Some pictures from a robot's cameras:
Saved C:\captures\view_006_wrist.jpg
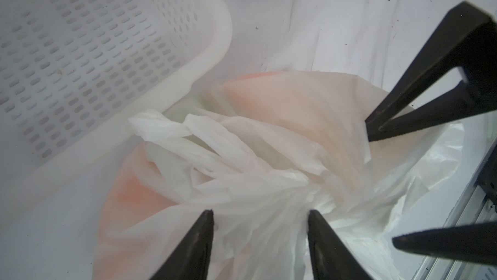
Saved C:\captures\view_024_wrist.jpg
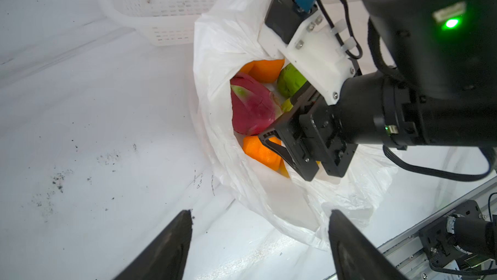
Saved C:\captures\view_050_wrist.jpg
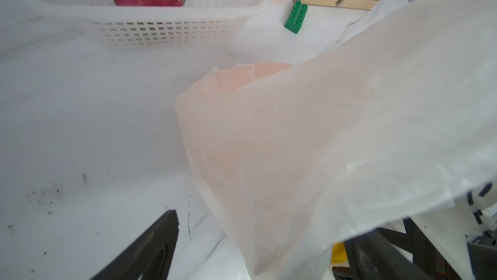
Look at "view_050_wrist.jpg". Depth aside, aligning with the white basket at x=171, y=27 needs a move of 4.5 inches left and 3.0 inches up.
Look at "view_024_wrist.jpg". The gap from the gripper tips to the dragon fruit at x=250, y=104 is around 7.7 inches.
